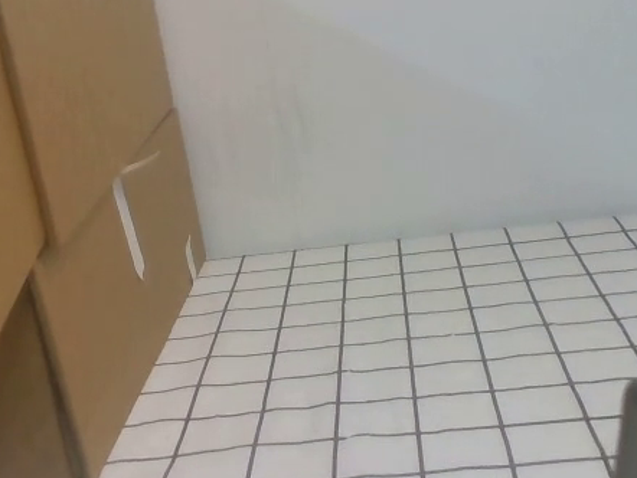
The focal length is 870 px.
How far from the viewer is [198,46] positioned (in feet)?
2.345

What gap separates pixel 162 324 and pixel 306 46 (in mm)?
253

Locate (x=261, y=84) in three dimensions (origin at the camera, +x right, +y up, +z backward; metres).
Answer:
(-0.047, 0.128, -0.725)

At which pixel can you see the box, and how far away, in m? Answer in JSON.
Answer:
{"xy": [87, 91], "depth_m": 0.509}

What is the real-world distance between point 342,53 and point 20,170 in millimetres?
359

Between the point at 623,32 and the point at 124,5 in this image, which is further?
the point at 623,32

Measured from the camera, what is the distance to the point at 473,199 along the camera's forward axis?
75.8cm

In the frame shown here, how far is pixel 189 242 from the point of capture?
0.732 meters

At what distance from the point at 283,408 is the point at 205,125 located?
0.977ft

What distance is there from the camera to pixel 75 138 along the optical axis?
18.98 inches

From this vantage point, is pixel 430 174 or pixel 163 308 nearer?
pixel 163 308

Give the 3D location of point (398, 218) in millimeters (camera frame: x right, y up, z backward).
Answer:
(71, 19, -768)

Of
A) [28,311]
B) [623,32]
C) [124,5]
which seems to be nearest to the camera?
[28,311]

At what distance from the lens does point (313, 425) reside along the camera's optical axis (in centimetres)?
51.1

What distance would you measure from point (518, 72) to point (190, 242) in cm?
30.5

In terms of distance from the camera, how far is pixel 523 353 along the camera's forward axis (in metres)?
0.553

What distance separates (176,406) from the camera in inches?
21.77

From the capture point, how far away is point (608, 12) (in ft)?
2.267
